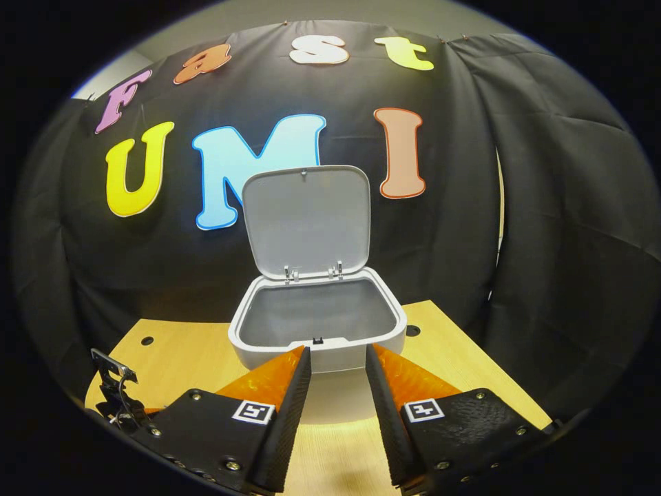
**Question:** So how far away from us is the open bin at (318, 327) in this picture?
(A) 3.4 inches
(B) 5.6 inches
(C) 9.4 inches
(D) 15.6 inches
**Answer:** D

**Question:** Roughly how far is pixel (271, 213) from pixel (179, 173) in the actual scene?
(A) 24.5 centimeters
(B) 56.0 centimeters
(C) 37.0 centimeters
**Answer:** C

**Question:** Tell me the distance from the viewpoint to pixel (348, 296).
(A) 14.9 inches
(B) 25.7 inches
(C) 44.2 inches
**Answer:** A

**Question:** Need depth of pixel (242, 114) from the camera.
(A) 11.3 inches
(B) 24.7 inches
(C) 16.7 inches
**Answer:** C

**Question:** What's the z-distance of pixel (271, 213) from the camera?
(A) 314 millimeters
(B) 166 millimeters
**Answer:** A

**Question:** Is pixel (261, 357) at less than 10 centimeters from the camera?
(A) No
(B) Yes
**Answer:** A

